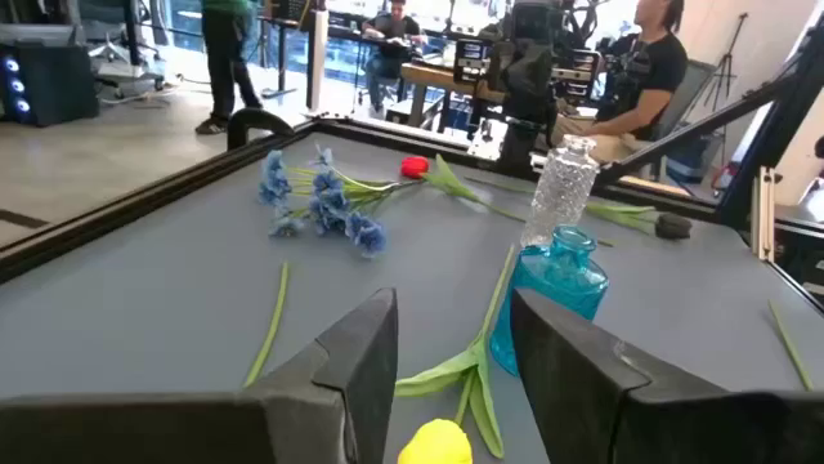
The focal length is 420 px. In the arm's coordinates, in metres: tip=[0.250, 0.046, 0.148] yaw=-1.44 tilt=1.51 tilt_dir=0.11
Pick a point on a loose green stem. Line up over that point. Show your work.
Loose green stem: pixel (273, 325)
Spot straight below the gripper: below the picture
Offset right in the picture ≈ -0.092 m
Offset up in the picture ≈ 0.164 m
Picture right, in the arm's axes = (cos(yaw), sin(yaw)) = (cos(-1.44), sin(-1.44)) = (0.130, -0.991)
Picture up, in the arm's axes = (-sin(yaw), cos(yaw)) = (0.991, 0.130)
Move = offset right * picture right + offset up * picture up = -0.092 * (0.130, -0.991) + 0.164 * (0.991, 0.130) = (0.151, 0.112) m
Goal = tip + move = (0.250, 0.046) + (0.151, 0.112) = (0.401, 0.158) m
Distance to move = sqrt(0.151^2 + 0.112^2) = 0.188 m
Lined up to begin with (within 0.02 m)? 0.188 >= 0.02, so no
